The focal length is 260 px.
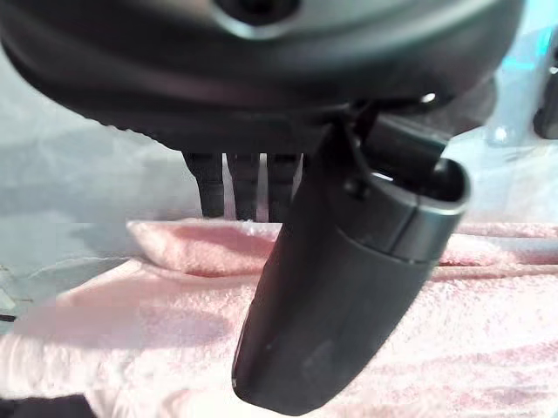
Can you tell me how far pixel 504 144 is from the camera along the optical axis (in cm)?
13.9

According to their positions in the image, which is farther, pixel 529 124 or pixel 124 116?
pixel 529 124

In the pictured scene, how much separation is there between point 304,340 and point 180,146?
0.208 ft

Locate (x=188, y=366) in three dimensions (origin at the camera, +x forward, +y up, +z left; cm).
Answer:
(13.9, -7.9, 4.9)

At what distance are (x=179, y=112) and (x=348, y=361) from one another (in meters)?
0.077

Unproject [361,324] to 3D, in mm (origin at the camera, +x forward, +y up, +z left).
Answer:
(64, -26, -20)

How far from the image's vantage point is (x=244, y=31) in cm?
4.1

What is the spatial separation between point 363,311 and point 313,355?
0.023 m

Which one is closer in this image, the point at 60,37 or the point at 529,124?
the point at 60,37

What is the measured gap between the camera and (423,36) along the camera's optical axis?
40 mm

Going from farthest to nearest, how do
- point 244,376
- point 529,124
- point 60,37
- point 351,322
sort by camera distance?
1. point 529,124
2. point 244,376
3. point 351,322
4. point 60,37

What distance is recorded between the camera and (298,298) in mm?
67

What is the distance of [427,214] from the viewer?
0.159ft

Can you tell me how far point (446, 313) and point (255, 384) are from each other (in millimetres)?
106

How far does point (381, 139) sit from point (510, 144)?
0.138 metres

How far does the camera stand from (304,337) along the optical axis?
7.1cm

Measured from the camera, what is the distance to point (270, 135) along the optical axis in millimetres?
65

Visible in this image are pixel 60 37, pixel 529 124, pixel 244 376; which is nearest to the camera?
pixel 60 37

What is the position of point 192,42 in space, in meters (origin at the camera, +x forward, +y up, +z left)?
(0.042, 0.028, 0.014)

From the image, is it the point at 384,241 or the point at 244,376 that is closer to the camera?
the point at 384,241

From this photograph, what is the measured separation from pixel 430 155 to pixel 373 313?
0.122ft

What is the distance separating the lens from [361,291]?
5.8 cm

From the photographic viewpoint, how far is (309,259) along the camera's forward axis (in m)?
0.061
